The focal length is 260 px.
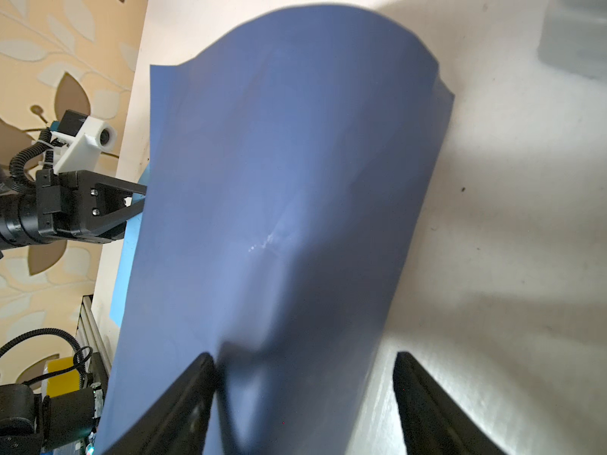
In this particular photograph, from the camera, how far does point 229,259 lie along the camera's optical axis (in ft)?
0.301

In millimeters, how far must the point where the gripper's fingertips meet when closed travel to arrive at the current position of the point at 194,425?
38

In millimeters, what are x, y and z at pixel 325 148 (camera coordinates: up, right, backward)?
(22, 7, -76)

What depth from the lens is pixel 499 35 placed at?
0.105 meters

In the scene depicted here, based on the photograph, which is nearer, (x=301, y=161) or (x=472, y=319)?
(x=301, y=161)

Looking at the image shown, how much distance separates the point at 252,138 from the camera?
3.43 inches

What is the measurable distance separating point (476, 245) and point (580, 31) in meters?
0.072

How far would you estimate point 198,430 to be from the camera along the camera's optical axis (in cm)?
8.4

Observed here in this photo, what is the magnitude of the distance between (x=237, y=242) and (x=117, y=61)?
2.367 feet

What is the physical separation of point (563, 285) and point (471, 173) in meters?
0.050

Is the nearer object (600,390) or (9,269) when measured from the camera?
(600,390)

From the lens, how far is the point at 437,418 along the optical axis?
64 mm

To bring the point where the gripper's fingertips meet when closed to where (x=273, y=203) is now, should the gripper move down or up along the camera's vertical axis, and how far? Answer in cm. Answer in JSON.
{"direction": "up", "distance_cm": 5.5}

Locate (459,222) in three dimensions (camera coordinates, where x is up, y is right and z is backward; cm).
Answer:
(0.2, 6.9, -11.1)

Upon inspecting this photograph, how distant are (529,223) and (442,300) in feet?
0.144

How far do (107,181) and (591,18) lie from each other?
1.239 feet

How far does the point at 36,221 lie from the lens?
265 mm

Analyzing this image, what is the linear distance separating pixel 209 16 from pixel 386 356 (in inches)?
15.41

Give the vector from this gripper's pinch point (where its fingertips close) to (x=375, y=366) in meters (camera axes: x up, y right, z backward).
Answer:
(-0.018, 0.037, -0.036)

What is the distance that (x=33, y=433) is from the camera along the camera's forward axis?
0.336 meters

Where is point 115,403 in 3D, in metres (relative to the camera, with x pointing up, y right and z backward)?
(-0.103, -0.118, -0.163)

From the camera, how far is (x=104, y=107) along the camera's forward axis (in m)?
0.574

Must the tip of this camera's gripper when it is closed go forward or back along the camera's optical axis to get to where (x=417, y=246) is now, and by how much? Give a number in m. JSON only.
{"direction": "forward", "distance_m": 0.027}

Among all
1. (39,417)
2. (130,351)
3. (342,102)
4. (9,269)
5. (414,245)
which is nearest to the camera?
(342,102)

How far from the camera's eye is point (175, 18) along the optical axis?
403 millimetres

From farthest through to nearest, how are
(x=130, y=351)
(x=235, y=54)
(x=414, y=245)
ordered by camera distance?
(x=130, y=351)
(x=414, y=245)
(x=235, y=54)

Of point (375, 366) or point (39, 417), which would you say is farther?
point (39, 417)
